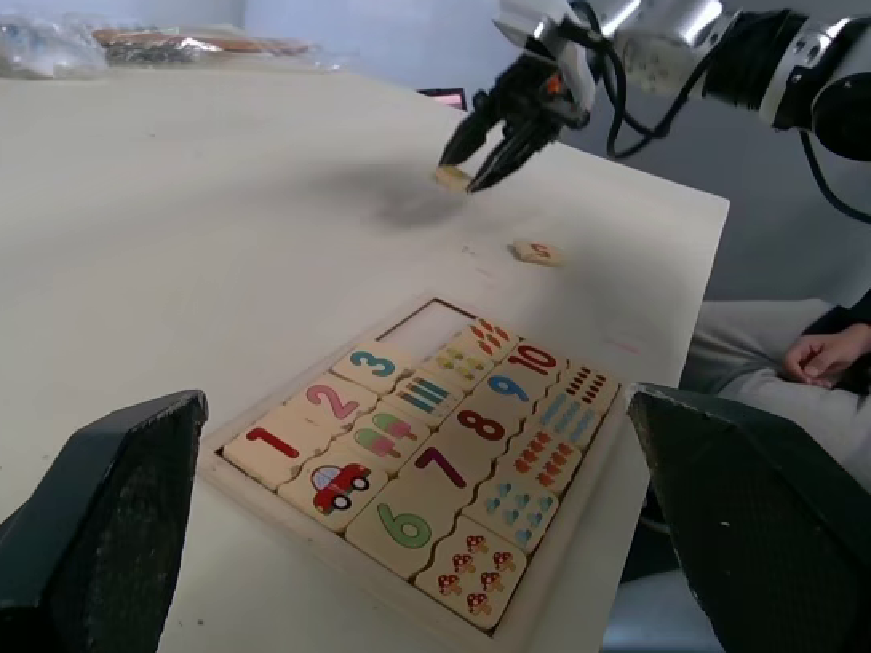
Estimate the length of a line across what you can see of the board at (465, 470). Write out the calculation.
Physical span ≈ 12.8 cm
Edges: (307, 372), (571, 537)
Span in the image = sqrt((571 - 307)^2 + (537 - 372)^2) = 311 px
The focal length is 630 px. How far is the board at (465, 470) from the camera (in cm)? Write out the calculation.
Distance = focal length * physical span / span in the image = 630 * 12.8 / 311 = 25.9 cm
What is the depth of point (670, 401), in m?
0.092
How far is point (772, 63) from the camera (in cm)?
40.2
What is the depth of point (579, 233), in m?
0.529
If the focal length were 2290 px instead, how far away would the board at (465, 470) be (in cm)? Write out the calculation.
Distance = focal length * physical span / span in the image = 2290 * 12.8 / 311 = 94.3 cm
